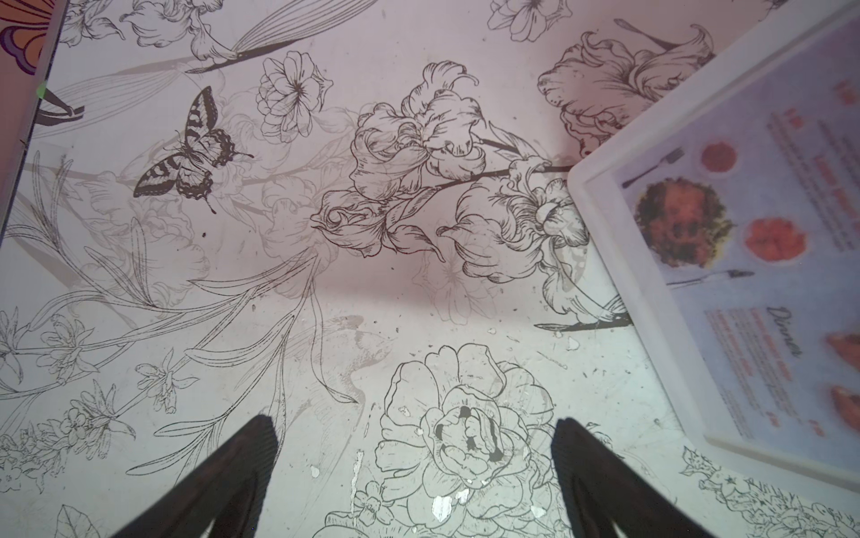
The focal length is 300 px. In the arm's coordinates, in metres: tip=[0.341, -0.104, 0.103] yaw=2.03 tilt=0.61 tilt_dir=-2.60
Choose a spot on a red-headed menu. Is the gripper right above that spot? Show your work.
Red-headed menu: pixel (745, 242)
Going straight down, the gripper lands at: (425, 372)
Error right in the image ≈ 0.130 m
Error up in the image ≈ 0.061 m
Image right, in the arm's axes = (cos(yaw), sin(yaw)) = (cos(2.03), sin(2.03)) = (-0.443, 0.896)
Image up, in the arm's axes = (-sin(yaw), cos(yaw)) = (-0.896, -0.443)
Move = error right × image right + error up × image up = 0.130 × (-0.443, 0.896) + 0.061 × (-0.896, -0.443) = (-0.112, 0.089) m
Goal = tip + move = (0.341, -0.104) + (-0.112, 0.089) = (0.229, -0.015) m
Length of the move = √((-0.112)² + 0.089²) = 0.143 m
Lined up (within 0.02 m)? 0.143 ≥ 0.02, so no
